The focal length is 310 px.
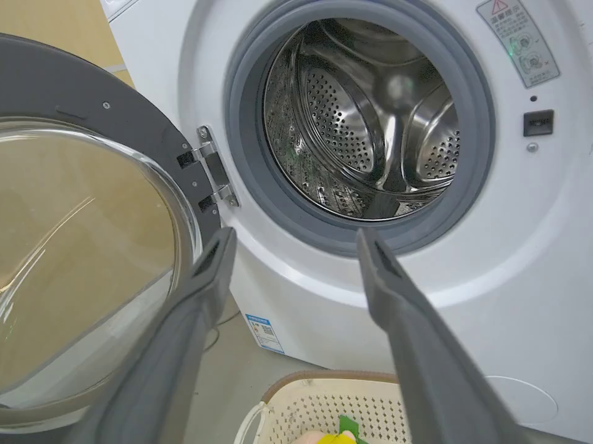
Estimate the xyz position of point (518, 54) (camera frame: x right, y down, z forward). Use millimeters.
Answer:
(184, -139, 246)

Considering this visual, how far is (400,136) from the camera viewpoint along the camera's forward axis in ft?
2.275

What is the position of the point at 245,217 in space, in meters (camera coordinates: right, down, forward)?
(-0.089, -0.008, 0.528)

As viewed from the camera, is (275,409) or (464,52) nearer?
(464,52)

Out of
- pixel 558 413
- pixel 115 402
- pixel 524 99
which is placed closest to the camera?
pixel 115 402

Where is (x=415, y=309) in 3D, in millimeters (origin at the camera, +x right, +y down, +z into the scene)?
(31, 23, 80)

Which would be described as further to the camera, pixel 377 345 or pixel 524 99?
pixel 377 345

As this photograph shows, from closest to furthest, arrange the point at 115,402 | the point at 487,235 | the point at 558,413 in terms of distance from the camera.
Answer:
1. the point at 115,402
2. the point at 487,235
3. the point at 558,413

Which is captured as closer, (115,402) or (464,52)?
(115,402)

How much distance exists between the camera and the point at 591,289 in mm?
296

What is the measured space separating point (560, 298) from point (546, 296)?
1.2 cm

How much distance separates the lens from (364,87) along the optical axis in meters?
0.678

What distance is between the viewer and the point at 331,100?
71.5cm

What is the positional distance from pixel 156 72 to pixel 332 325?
49.0cm

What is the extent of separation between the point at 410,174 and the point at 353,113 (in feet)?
0.651

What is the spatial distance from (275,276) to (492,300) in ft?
1.074

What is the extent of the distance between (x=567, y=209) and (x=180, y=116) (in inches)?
19.09

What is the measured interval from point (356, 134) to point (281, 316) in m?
0.454

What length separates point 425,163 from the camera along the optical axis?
685 mm

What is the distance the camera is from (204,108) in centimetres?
44.3

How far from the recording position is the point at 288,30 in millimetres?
326

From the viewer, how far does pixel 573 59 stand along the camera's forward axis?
0.227 metres

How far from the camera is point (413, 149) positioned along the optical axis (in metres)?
0.690
